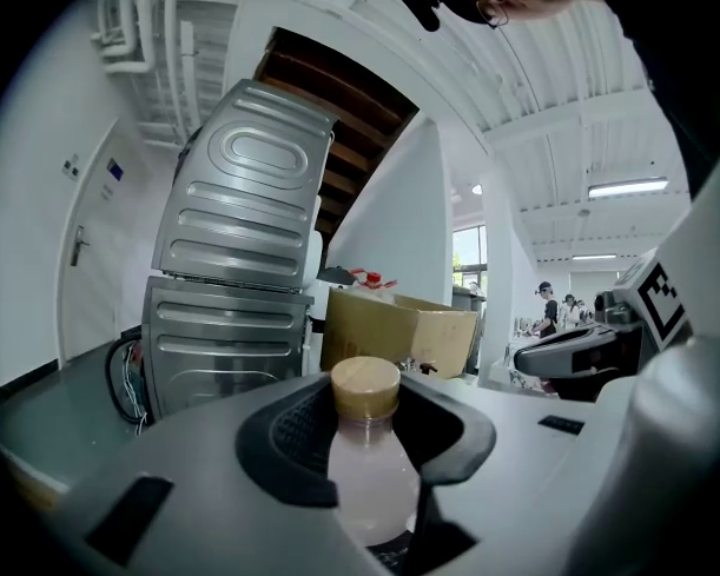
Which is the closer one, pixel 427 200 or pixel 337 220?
pixel 427 200

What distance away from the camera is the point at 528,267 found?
396.8 cm

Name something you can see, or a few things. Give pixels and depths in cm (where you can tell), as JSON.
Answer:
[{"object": "tan cap", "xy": [365, 386], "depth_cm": 7.4}, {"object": "small bottle", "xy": [370, 477]}]

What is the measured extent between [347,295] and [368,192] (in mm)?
1551

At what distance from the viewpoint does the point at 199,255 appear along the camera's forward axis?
397mm

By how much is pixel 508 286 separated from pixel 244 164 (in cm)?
197.1

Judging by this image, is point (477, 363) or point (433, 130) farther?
point (477, 363)

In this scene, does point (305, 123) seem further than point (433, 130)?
No

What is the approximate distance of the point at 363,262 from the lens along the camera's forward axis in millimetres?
1748

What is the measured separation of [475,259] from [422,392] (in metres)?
5.341

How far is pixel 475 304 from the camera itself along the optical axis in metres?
1.545

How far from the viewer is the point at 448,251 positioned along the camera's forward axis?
3.362ft

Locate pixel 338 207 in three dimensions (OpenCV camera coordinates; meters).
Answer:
(-0.240, -0.898, 1.875)

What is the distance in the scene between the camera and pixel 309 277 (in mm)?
627

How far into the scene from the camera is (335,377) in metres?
0.081

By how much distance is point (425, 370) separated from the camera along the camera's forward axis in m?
0.453

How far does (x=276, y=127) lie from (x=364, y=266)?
1349mm

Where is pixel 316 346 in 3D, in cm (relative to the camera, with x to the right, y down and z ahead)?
(-30.9, 41.9, 121.3)
